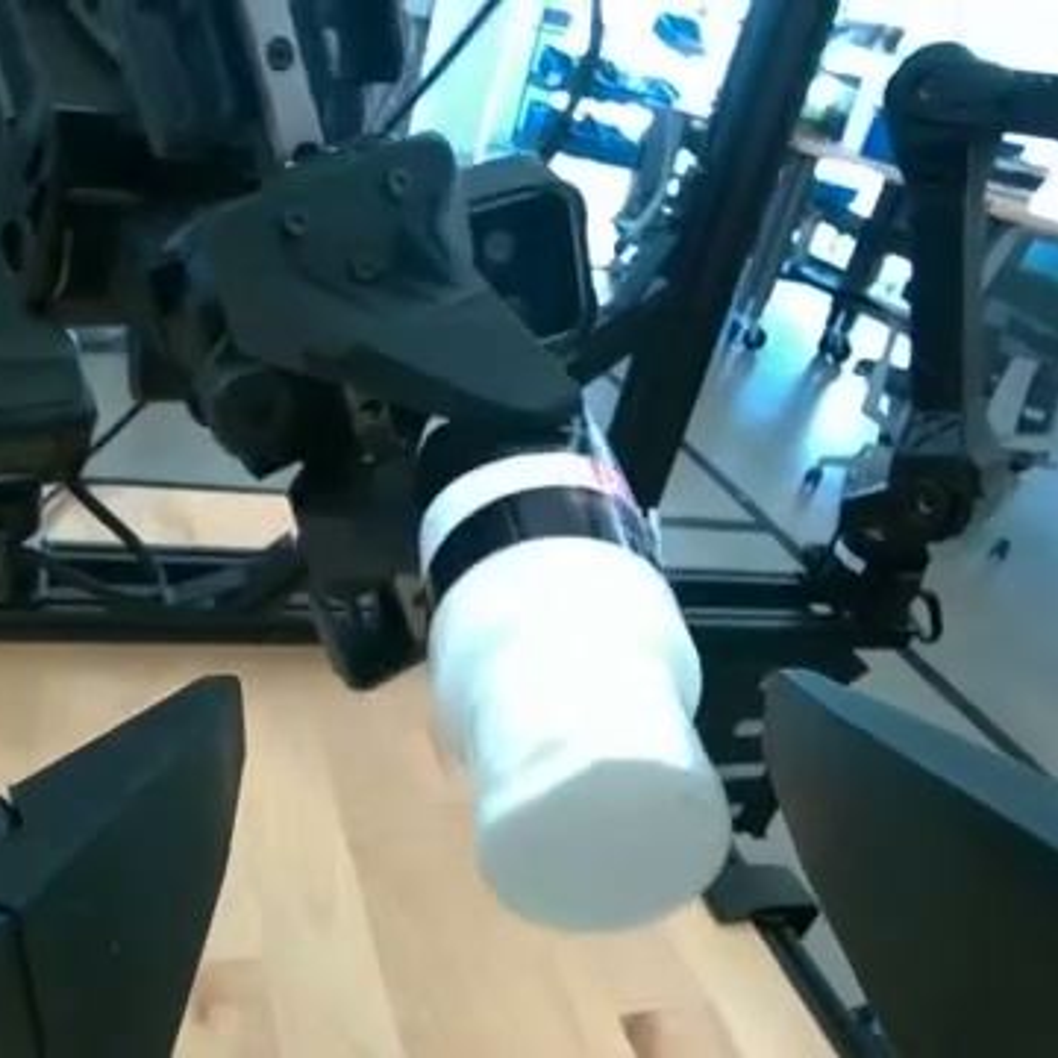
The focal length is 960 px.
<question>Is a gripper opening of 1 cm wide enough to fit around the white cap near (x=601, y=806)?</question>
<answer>no</answer>
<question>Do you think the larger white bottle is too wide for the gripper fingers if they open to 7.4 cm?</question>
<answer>no</answer>
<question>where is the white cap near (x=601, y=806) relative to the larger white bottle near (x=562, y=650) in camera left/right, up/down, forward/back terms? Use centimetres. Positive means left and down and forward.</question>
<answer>[-0.2, 1.5, -1.2]</answer>
